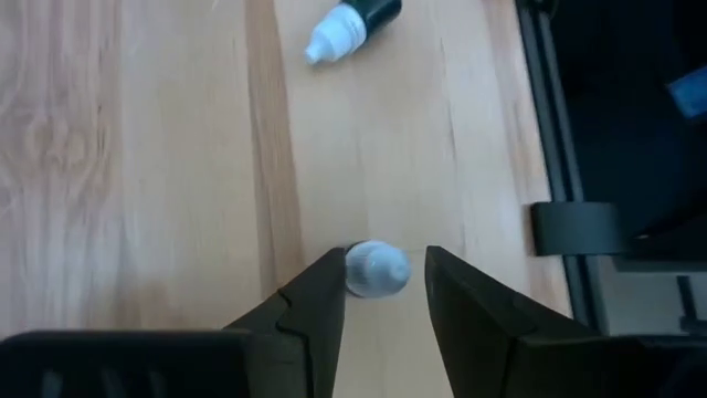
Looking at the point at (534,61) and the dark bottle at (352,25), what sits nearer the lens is the dark bottle at (352,25).
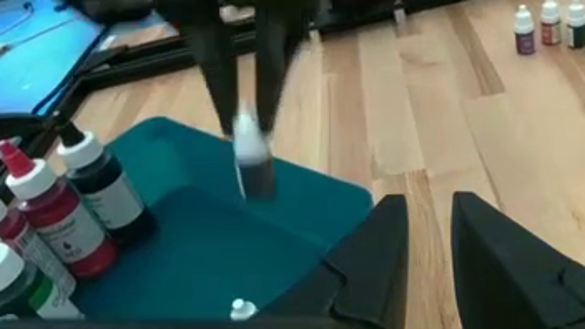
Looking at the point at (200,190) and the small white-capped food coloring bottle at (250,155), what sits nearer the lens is the small white-capped food coloring bottle at (250,155).
